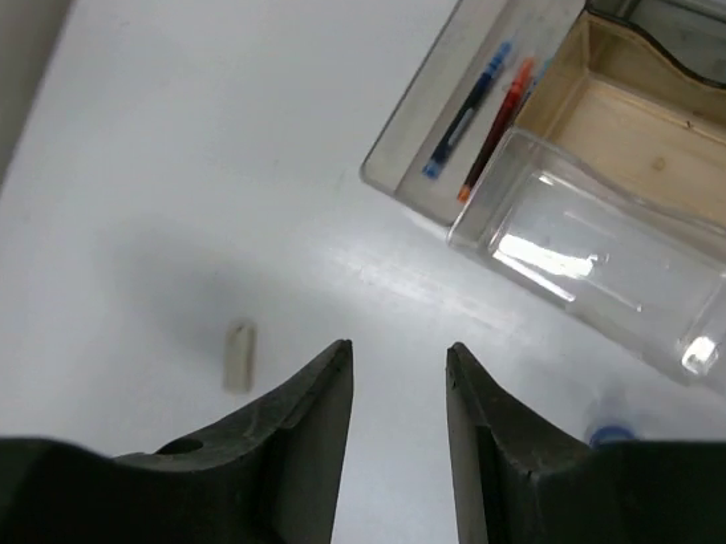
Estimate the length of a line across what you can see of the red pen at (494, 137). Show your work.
True span ≈ 11.4 cm
Edges: (464, 201), (533, 57)
Span in the image = √((533 - 464)² + (201 - 57)²) = 160 px
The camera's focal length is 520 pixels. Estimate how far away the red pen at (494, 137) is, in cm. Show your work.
Distance from the camera = focal length × true span / span in the image = 520 × 11.4 / 160 = 37.0 cm
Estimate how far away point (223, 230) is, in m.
0.444
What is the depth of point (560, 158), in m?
0.306
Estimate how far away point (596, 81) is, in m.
0.359
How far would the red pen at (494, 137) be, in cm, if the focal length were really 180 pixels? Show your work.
Distance from the camera = focal length × true span / span in the image = 180 × 11.4 / 160 = 12.8 cm
